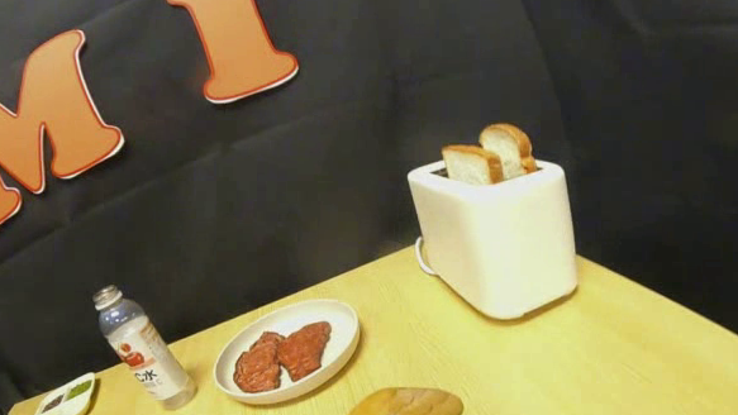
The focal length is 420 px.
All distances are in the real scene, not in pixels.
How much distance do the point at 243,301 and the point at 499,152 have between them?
53.3cm

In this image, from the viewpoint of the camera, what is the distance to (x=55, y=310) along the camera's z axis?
1.946ft

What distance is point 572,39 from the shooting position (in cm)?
62.9

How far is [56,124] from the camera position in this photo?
539 millimetres

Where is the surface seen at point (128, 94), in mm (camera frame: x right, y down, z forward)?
(-394, -237, 569)

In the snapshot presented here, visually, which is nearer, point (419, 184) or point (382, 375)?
point (382, 375)

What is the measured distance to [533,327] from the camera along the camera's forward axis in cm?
36.3

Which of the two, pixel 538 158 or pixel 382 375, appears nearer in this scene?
pixel 382 375

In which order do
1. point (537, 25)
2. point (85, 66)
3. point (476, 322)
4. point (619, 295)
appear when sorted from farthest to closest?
point (537, 25), point (85, 66), point (476, 322), point (619, 295)

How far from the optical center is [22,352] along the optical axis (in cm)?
57.9

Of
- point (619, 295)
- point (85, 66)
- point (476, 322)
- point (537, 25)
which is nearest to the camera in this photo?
point (619, 295)

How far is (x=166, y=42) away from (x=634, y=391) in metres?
0.800

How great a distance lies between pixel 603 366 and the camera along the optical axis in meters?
0.273

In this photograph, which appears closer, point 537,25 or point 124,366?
point 124,366

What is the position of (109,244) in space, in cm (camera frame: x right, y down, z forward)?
(-45.8, 5.3, 60.7)

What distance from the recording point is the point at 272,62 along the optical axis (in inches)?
24.43

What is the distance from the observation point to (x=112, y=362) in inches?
25.25

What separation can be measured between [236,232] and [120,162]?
9.83 inches

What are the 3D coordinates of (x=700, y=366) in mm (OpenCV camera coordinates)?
(272, 125, 218)

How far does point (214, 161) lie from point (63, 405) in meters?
0.568

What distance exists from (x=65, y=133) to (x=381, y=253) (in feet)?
2.086

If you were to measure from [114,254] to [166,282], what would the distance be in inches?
4.52

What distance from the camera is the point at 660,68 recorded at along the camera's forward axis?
498mm
